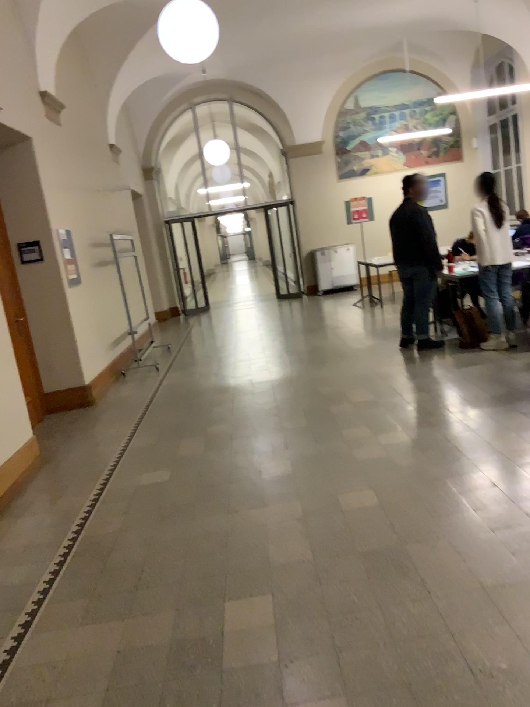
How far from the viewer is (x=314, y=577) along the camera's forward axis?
2479mm

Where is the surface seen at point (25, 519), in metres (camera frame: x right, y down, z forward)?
(-1.41, 1.02, 3.47)

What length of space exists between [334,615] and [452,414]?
232 cm

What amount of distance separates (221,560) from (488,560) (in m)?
1.17

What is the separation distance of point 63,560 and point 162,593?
69cm

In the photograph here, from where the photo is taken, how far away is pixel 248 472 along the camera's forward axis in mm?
3703

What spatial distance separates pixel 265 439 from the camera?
14.0 feet

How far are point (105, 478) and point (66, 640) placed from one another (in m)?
1.68

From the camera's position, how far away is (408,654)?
1.96 metres

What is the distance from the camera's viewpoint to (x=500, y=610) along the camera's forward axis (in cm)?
210

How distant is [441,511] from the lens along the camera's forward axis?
2.86 m

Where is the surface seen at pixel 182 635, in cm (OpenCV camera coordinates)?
(-31, 110, 223)

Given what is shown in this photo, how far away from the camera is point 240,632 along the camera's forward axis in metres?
2.19

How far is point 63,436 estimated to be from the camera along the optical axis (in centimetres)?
493

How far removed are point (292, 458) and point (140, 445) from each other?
133 cm

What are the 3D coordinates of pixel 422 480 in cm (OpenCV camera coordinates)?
(87, 74, 322)

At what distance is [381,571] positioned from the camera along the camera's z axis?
244 cm
